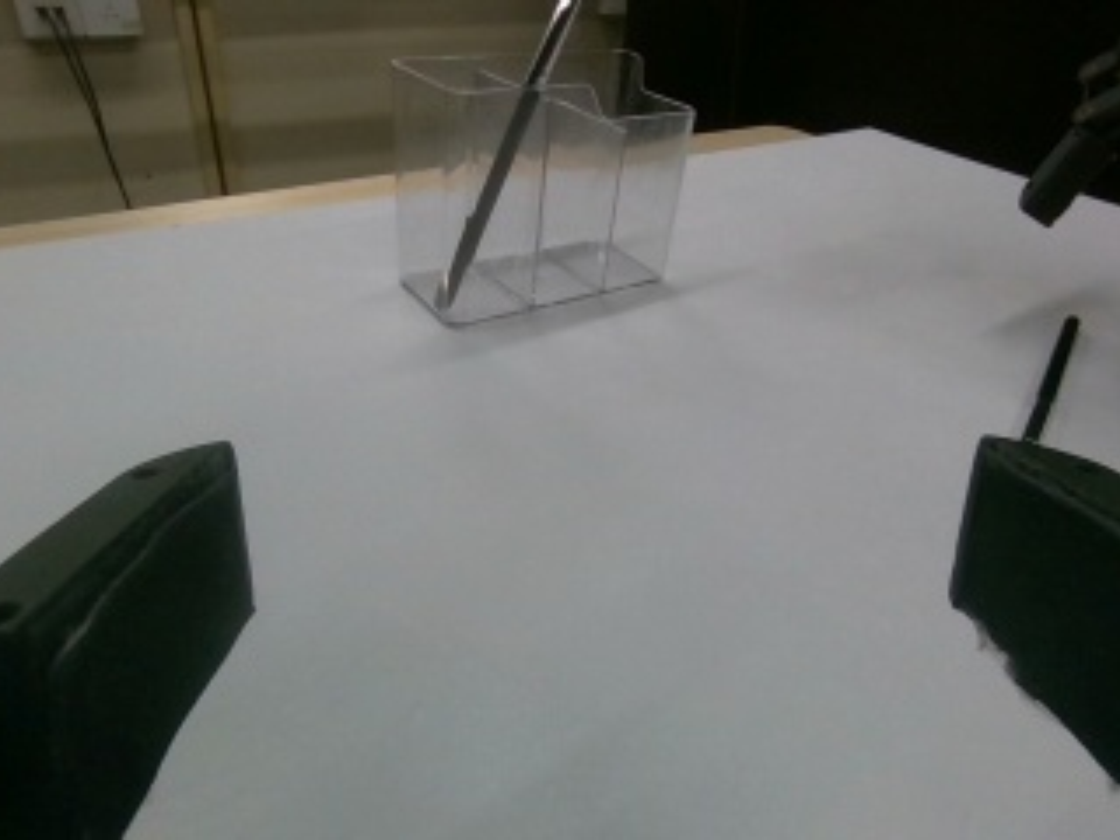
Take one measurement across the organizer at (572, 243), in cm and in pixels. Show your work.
True size ~ 13.1 cm
Edges: (399, 192), (679, 182)
Size in the image = sqrt((679 - 399)**2 + (192 - 182)**2) = 280 px
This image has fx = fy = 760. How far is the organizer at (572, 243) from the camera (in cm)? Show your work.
Depth = focal length * true size / size in the image = 760 * 13.1 / 280 = 35.6 cm
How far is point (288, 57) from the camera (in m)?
1.404
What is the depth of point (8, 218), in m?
1.247
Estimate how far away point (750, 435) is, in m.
0.288
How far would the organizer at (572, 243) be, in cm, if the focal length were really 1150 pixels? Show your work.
Depth = focal length * true size / size in the image = 1150 * 13.1 / 280 = 53.8 cm
